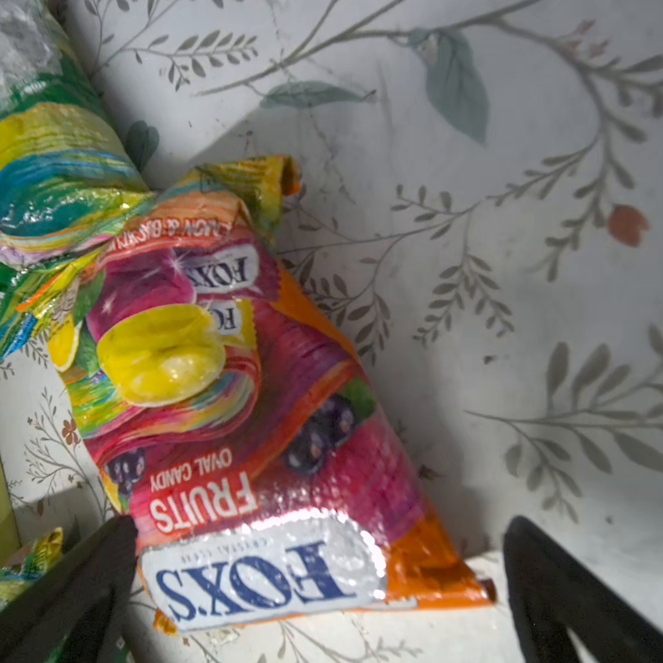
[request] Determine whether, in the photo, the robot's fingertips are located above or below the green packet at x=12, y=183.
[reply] In the photo, the robot's fingertips are below the green packet at x=12, y=183.
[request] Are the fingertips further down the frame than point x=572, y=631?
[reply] No.
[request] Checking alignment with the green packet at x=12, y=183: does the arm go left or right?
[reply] My answer: left.
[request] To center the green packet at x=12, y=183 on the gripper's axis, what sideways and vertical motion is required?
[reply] It's 0.107 m left and 0.070 m up.
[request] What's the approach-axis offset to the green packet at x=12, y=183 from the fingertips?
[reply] Roughly 0.079 m ahead of the tips.
